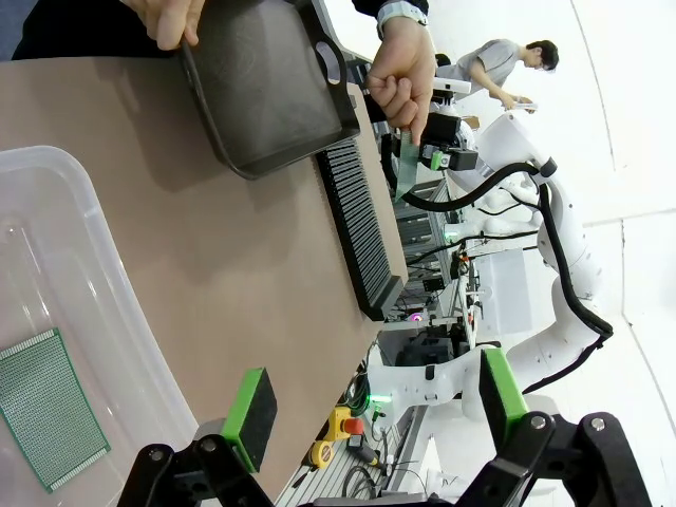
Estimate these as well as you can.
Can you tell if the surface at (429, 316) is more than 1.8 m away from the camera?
Yes
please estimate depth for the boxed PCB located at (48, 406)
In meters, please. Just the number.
0.23
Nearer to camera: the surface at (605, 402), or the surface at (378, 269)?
surface at (378, 269)
